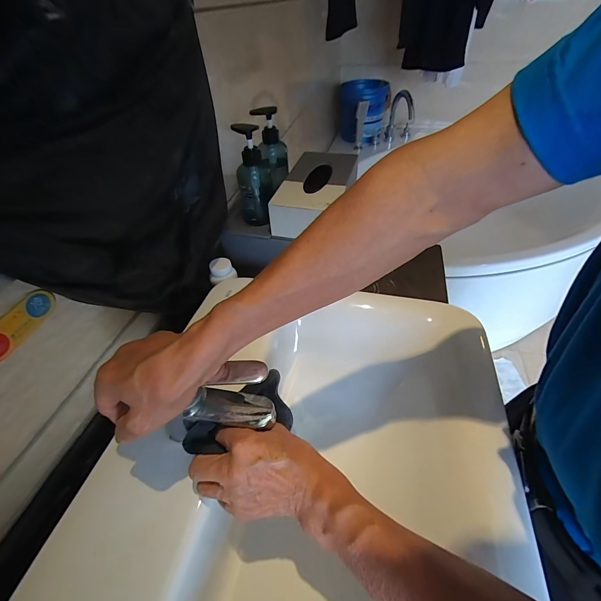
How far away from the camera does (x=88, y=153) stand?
0.256m

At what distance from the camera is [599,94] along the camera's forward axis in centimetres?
15.3

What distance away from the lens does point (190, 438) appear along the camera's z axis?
0.319 meters

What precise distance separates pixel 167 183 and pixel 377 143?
1.622 metres

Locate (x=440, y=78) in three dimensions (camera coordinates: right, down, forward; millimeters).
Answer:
(560, -891, 1234)

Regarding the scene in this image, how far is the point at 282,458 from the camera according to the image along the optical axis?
0.913ft

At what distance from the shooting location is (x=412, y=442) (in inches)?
15.80

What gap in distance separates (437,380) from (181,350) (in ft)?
1.200

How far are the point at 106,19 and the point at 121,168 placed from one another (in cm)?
11.1

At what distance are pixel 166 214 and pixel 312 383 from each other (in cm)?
33.5

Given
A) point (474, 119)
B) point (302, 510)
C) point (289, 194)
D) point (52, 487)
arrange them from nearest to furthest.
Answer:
1. point (474, 119)
2. point (302, 510)
3. point (52, 487)
4. point (289, 194)

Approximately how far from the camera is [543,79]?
6.69 inches

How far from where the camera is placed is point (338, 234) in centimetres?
22.3

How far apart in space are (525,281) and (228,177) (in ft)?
3.298

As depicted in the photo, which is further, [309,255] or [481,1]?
[481,1]

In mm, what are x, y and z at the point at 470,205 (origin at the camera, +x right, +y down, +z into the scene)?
(115, -64, 208)

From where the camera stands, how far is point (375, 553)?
0.224 meters

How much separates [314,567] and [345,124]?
199.5 centimetres

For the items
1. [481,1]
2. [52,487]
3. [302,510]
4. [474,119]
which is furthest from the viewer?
[481,1]

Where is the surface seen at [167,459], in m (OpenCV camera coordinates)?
(-0.144, 0.173, 0.333)

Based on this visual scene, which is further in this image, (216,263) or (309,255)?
(216,263)

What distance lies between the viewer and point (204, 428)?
317 mm
